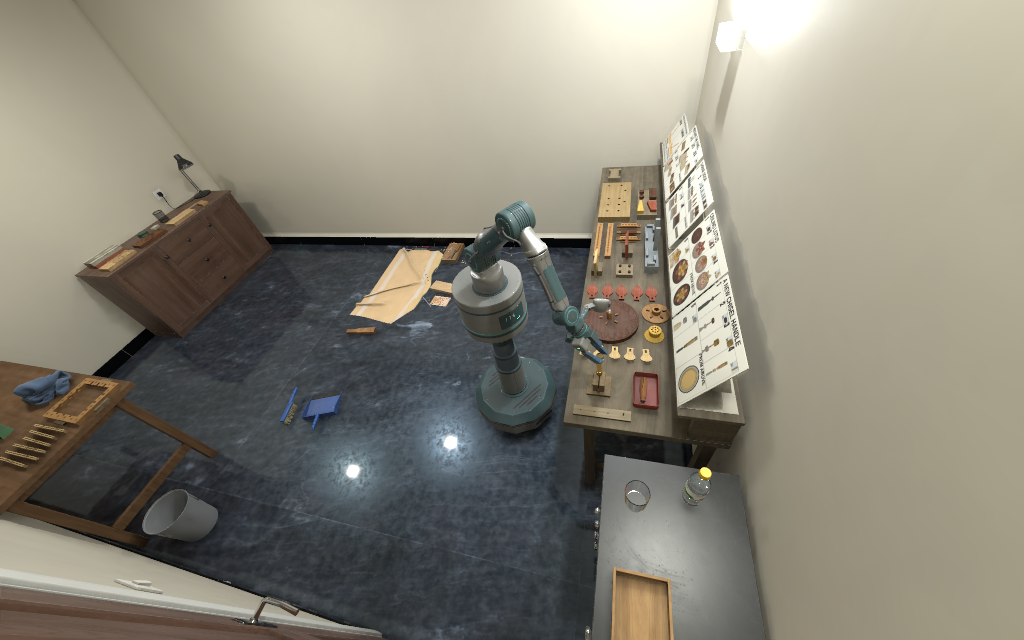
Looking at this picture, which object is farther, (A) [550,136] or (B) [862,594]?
(A) [550,136]

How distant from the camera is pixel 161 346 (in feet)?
11.699

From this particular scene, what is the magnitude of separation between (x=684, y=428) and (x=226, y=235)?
4.654m

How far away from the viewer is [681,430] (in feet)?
4.651

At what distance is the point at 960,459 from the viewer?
0.492m

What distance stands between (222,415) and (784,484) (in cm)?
353.3

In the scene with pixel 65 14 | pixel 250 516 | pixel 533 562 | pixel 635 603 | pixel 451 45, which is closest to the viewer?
pixel 635 603

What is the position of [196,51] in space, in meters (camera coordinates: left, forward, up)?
(2.650, 3.092, 2.255)

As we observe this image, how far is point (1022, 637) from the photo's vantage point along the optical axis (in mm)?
407

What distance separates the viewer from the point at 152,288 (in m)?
3.322

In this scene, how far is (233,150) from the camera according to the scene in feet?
12.343

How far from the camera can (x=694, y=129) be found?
2.209 meters

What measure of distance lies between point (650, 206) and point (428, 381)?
1975 millimetres

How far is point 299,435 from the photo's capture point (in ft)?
8.613

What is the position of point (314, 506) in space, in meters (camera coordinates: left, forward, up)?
(1.212, 2.258, -1.144)

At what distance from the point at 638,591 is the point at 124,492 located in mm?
3389

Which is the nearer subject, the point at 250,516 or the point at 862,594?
the point at 862,594

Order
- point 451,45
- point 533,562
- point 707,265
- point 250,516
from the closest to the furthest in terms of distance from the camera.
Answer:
point 707,265 < point 533,562 < point 250,516 < point 451,45

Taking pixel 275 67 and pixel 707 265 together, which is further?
pixel 275 67

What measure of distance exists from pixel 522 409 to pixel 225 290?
3685 millimetres

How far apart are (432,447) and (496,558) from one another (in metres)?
0.771

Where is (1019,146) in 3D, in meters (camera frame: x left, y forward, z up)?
(-0.614, 0.445, 0.210)

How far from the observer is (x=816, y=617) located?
0.789 meters
